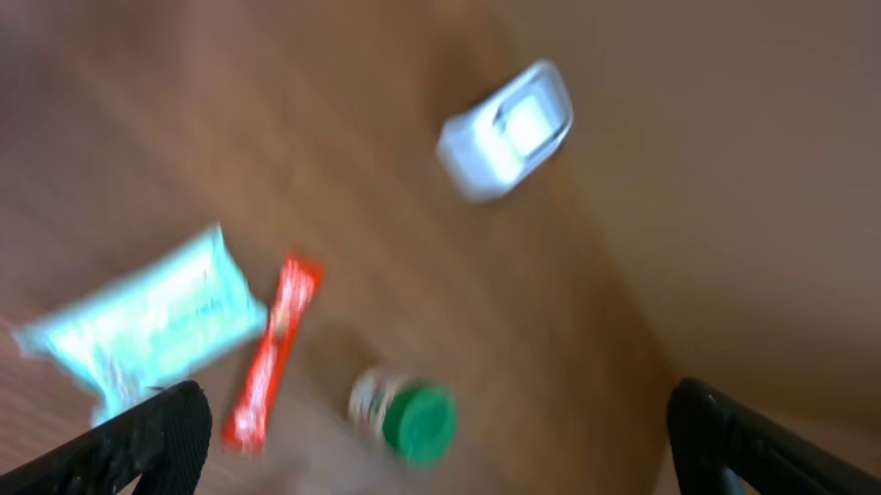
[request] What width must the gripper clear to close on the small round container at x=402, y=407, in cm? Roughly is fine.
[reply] 6 cm
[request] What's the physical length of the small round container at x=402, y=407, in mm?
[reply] around 103 mm
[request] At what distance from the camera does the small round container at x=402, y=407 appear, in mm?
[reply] The camera is 363 mm from the small round container at x=402, y=407.
